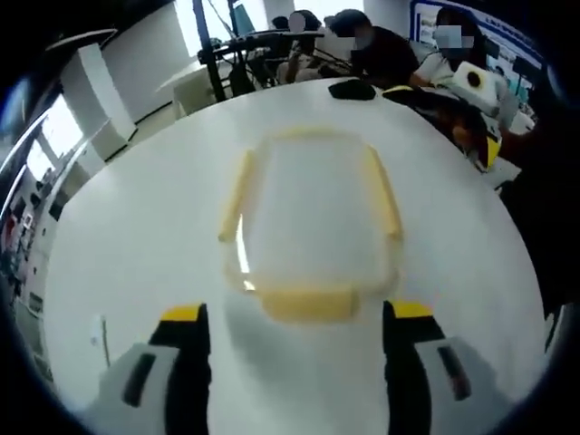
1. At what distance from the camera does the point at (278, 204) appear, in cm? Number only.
18.3
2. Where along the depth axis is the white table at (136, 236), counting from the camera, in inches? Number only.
7.3
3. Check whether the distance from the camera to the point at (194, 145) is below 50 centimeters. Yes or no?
Yes
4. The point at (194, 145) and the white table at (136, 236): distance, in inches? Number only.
7.0
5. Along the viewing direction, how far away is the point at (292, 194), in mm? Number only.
188
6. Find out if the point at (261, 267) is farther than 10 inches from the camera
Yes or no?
No
